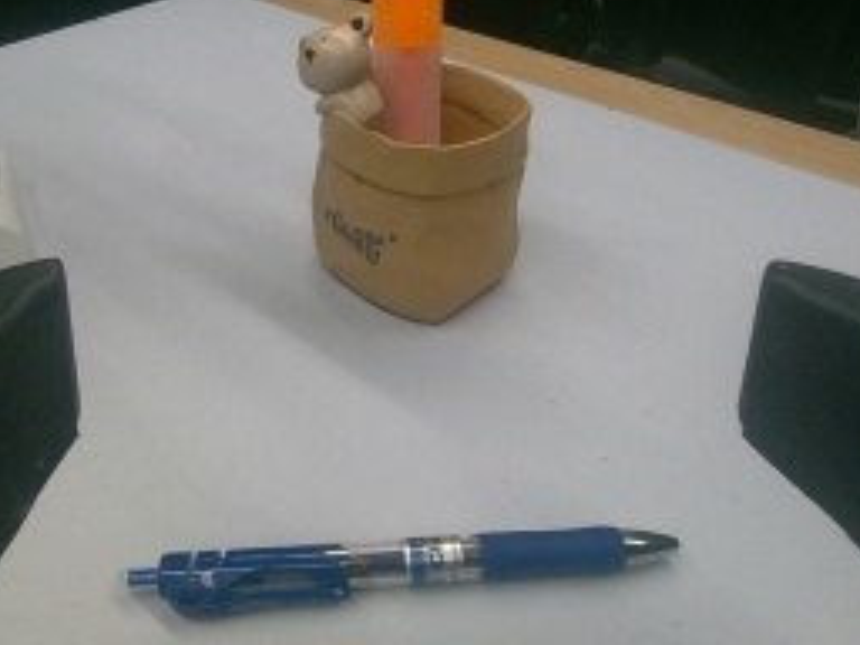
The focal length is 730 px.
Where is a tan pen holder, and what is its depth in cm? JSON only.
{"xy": [411, 203], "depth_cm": 25.2}
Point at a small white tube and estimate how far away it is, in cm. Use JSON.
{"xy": [1, 233], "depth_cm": 30.8}
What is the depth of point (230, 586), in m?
0.190
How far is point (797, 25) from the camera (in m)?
1.557
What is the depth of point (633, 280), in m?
0.300
